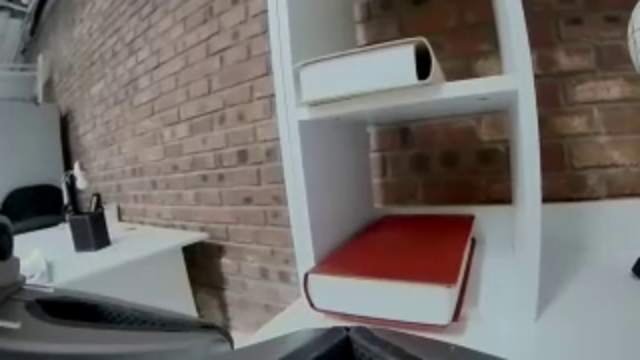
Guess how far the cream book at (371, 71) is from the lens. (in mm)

309 mm

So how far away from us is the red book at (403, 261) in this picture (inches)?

13.4 in

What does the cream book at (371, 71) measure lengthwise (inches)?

6.2 in

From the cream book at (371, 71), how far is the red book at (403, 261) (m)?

0.216 m

